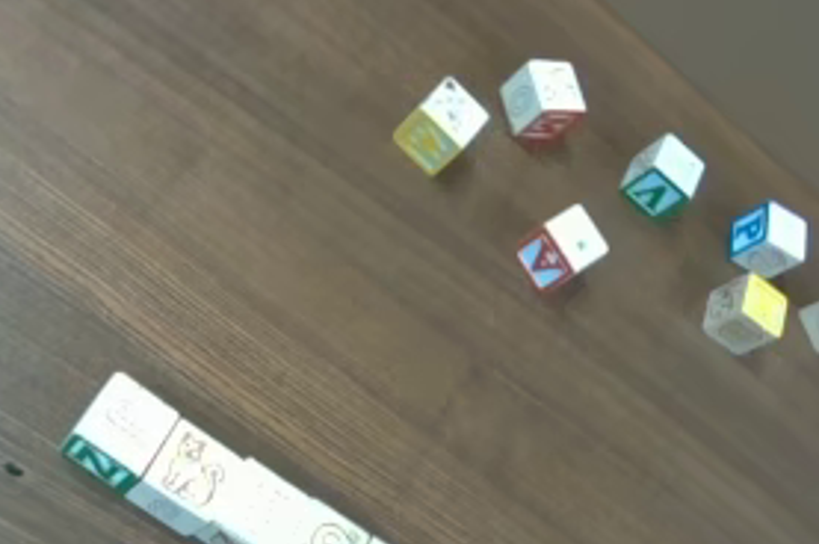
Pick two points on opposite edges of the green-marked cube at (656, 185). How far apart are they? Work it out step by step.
Real size ~ 4.1 cm
Endpoints: (637, 205), (691, 151)
Size in pixels = sqrt((691 - 637)**2 + (205 - 151)**2) = 76 px
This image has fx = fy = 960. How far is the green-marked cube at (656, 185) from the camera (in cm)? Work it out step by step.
Distance from the camera = focal length * real size / size in pixels = 960 * 4.1 / 76 = 51.8 cm
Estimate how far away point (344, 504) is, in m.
0.414
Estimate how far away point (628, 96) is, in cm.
57.7
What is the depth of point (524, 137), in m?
0.527
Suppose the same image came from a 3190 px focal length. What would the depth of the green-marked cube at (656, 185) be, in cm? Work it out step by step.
Distance from the camera = focal length * real size / size in pixels = 3190 * 4.1 / 76 = 172.1 cm
